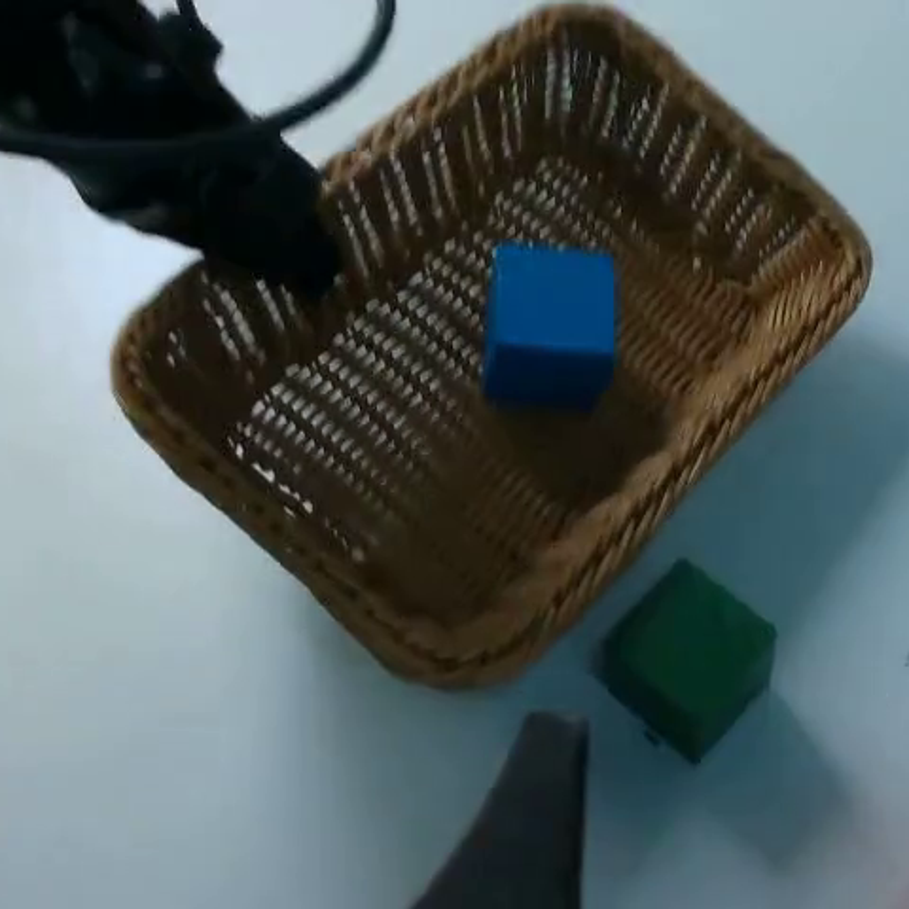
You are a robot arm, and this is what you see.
Planning a pinch grasp: is the blue cube narrower than the 0.1 m finger gap?
Answer: Yep.
Give me the direct distance from the blue cube near (552, 322) to the basket near (830, 247).
Answer: About 0.131 m.
Estimate the camera's range to the basket.
Answer: About 0.521 m.
For this image, determine the depth of the blue cube.
Answer: About 0.504 m.
